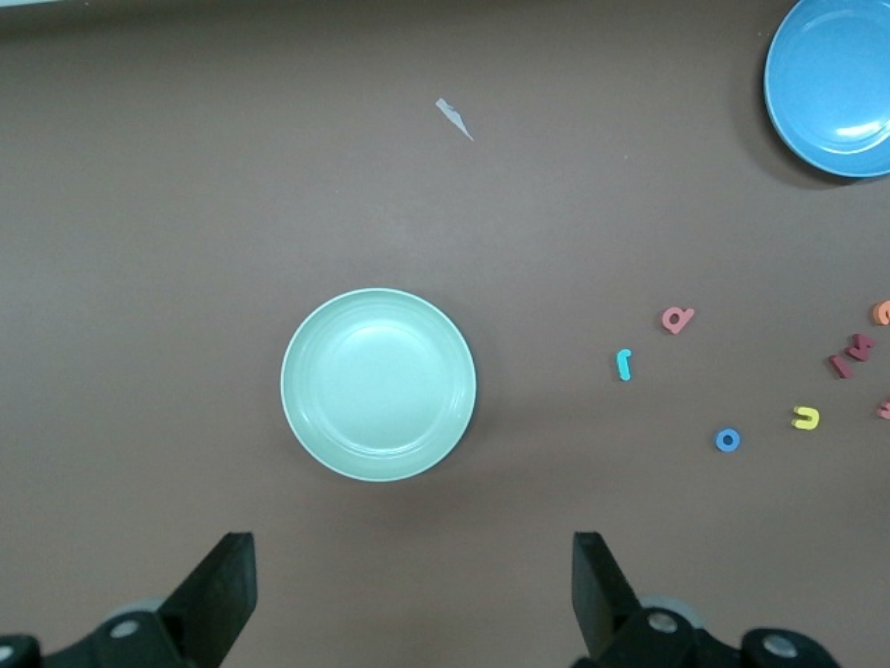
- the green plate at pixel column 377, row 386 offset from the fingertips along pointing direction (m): 0.399
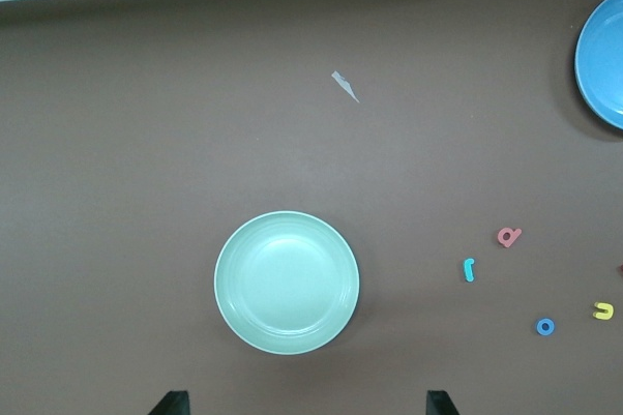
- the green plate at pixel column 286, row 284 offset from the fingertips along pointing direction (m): 0.400
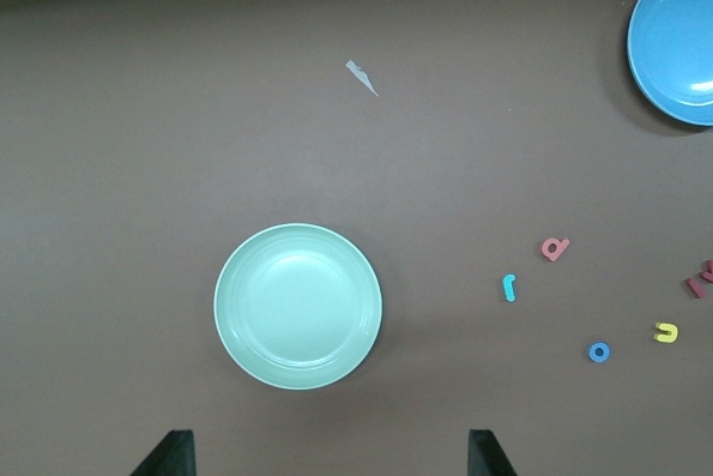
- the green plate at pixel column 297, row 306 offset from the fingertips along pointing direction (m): 0.399
